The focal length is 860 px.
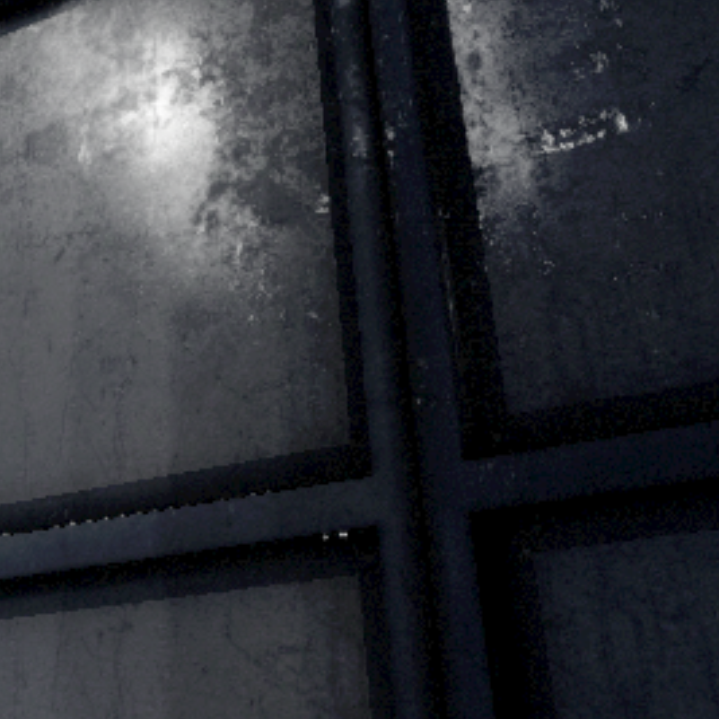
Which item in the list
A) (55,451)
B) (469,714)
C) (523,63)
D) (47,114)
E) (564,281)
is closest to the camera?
(469,714)

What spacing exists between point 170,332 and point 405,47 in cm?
55

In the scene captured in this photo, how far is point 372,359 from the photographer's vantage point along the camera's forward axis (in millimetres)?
1123

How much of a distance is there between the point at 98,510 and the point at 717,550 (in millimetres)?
863

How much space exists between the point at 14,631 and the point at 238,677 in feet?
1.26

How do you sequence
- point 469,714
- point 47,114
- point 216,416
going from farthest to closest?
1. point 47,114
2. point 216,416
3. point 469,714

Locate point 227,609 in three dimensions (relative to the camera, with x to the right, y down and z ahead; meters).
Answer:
(-0.17, 0.32, 1.22)

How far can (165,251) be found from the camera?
137 cm

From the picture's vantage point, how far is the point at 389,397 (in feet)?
3.62

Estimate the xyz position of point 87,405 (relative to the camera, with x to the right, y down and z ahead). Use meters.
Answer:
(-0.41, 0.06, 1.39)

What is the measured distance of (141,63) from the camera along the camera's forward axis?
4.82 ft

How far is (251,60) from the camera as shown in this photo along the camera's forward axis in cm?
137

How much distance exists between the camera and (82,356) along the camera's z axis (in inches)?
55.4

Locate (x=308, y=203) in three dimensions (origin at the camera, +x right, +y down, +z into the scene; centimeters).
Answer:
(-7, -24, 127)

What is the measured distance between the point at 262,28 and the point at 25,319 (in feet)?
2.02

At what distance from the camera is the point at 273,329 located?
1.26 metres

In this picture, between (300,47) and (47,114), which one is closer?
(300,47)

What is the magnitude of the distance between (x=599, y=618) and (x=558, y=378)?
277mm

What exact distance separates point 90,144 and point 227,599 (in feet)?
2.59

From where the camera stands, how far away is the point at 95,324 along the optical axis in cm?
141

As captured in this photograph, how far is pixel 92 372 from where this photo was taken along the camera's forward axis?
1.39 m

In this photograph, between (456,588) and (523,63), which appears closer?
(456,588)

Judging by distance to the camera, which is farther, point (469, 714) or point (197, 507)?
point (197, 507)
